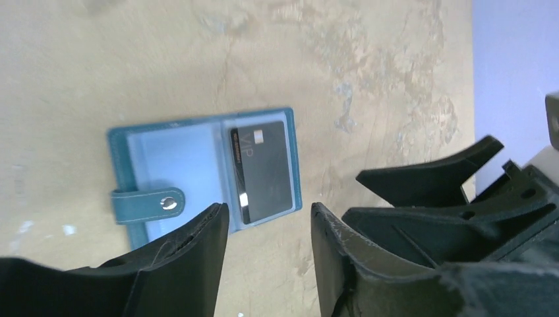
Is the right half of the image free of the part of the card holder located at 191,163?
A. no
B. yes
B
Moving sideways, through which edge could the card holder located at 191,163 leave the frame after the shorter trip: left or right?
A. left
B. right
A
